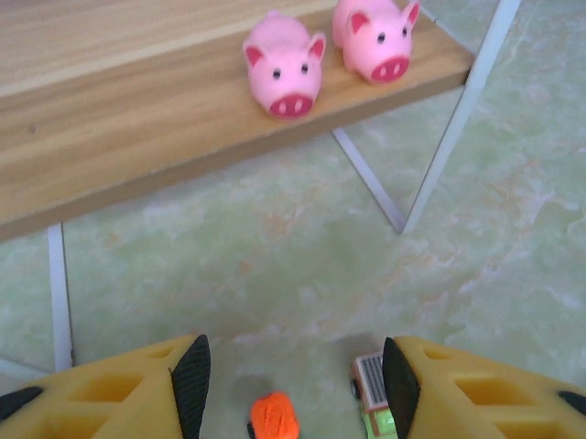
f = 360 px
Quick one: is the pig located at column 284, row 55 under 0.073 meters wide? Yes.
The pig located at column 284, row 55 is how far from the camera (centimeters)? It's about 14.1 centimeters away.
